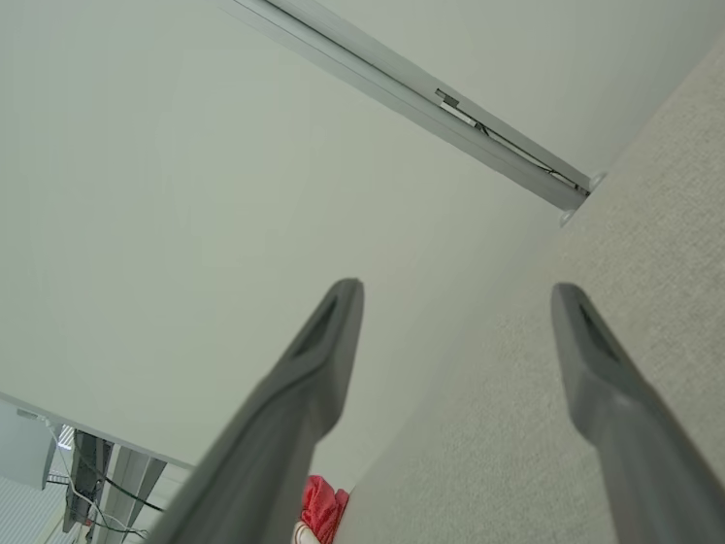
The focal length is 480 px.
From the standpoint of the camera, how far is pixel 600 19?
0.53m

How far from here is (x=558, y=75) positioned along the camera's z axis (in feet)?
1.89

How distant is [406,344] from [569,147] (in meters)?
0.45

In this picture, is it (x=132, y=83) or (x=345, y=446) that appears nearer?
(x=132, y=83)

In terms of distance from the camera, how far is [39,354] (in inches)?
41.43

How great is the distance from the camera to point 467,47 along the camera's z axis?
1.919ft

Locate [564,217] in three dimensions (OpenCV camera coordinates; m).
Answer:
(0.298, -0.083, 0.669)

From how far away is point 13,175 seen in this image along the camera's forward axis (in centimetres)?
82.7

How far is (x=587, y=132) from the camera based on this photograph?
605 millimetres

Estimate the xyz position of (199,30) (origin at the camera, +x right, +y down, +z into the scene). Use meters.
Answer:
(-0.204, -0.308, 0.651)

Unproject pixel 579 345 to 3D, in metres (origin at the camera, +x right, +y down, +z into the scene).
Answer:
(0.039, 0.013, 0.080)

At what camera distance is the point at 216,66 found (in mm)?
671

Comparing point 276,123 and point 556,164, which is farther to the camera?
point 276,123

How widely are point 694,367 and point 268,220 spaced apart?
67.9cm

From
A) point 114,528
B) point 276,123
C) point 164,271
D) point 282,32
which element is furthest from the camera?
point 114,528

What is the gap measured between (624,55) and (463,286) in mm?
411

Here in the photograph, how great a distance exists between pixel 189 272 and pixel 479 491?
0.68 metres

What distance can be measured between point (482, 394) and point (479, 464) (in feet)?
0.21

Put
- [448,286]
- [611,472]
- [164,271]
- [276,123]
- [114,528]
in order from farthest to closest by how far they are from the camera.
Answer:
1. [114,528]
2. [164,271]
3. [448,286]
4. [276,123]
5. [611,472]

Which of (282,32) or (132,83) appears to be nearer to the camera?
(282,32)

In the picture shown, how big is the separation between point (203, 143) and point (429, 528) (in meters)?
0.60

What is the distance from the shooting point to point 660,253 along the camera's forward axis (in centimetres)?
23.8

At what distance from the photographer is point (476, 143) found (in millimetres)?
653
